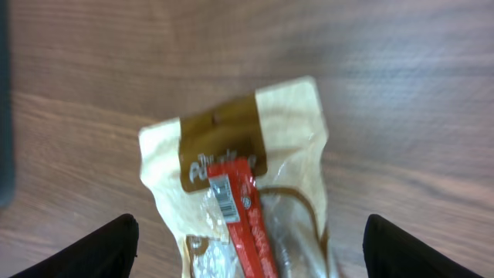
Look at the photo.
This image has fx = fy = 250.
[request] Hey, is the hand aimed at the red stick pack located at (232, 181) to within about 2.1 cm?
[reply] No
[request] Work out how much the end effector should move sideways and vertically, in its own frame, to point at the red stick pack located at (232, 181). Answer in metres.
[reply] left by 0.010; down by 0.030
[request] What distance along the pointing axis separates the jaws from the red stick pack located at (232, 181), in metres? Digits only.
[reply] 0.072
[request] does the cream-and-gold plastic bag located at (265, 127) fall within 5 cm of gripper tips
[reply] No
